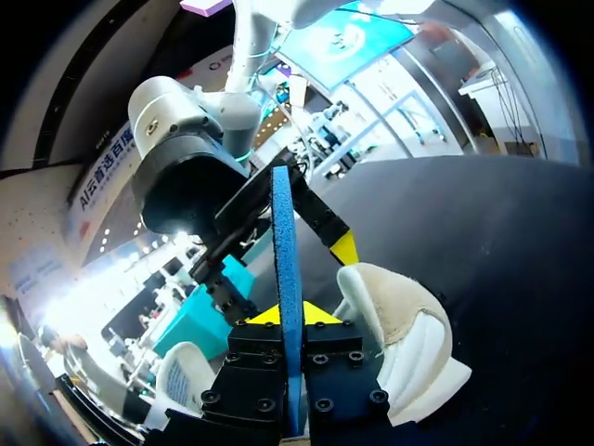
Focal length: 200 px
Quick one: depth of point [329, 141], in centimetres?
Around 292.6 centimetres.
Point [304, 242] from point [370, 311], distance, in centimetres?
Around 53.8 centimetres.
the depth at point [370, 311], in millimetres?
Somewhere near 73 millimetres.
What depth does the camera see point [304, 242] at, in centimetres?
It's about 61.0 centimetres away.
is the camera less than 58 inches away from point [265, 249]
yes
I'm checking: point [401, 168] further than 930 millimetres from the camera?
no
